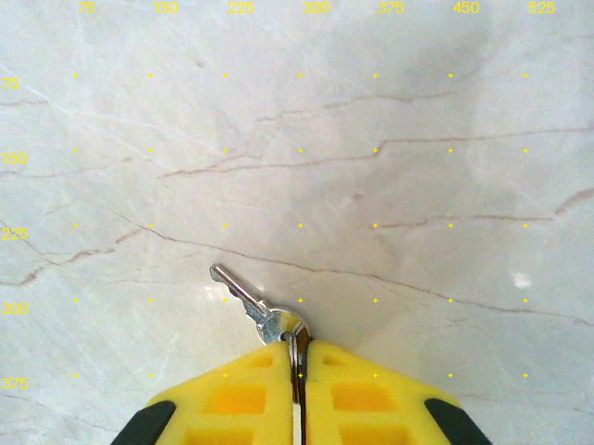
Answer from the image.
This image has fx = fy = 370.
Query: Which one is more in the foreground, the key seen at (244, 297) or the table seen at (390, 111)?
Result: The table.
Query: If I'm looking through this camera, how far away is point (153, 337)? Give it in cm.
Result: ~10.5 cm.
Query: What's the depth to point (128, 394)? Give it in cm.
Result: ~11.7 cm.
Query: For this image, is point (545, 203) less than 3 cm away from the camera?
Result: No.
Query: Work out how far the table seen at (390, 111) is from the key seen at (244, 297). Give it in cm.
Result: ~5.5 cm.
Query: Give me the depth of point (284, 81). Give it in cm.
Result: ~7.1 cm.
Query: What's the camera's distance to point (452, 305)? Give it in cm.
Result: ~7.9 cm.
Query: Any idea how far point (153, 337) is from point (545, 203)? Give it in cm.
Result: ~10.2 cm.
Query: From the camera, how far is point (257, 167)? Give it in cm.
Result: ~7.8 cm.
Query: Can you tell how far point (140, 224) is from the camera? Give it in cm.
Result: ~9.1 cm.
